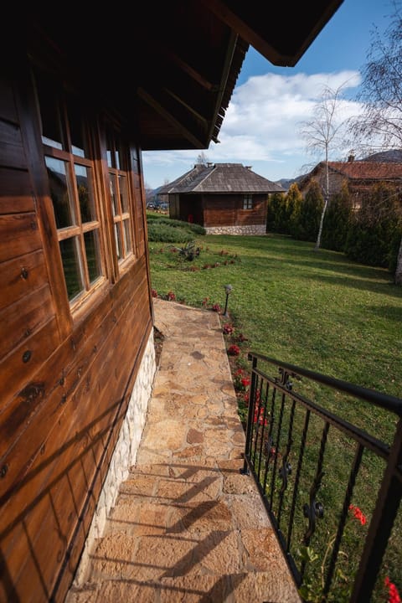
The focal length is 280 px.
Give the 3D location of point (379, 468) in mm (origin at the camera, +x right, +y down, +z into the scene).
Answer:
(1984, 1854, 3082)

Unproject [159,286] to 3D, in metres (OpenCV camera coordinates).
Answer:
(-1.35, -0.50, 9.05)

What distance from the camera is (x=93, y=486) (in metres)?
1.87

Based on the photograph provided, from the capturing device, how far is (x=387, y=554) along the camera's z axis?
2.26 metres

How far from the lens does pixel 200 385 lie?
13.9 feet

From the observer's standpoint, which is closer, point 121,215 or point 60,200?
point 60,200

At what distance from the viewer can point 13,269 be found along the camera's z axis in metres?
1.07

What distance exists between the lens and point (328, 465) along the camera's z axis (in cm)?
308

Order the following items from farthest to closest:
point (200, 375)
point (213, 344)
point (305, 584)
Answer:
point (213, 344)
point (200, 375)
point (305, 584)

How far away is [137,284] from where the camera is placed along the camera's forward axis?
359 cm

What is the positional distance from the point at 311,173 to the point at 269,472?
66.5 ft

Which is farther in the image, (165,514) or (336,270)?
(336,270)

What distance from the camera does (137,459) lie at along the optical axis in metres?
3.08

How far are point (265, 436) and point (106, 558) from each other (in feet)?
6.85

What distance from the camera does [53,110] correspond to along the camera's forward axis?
1.53 metres

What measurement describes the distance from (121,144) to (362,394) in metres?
3.25

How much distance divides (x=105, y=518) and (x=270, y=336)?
4620 millimetres

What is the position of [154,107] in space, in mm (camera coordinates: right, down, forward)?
(-600, -2505, 3588)

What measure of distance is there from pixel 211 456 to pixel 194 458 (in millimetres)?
187

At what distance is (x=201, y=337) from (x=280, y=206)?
2119 cm

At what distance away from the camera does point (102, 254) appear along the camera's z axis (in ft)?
7.46

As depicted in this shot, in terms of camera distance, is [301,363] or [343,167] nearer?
[301,363]

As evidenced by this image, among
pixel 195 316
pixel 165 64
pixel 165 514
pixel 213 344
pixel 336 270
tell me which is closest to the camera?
pixel 165 514
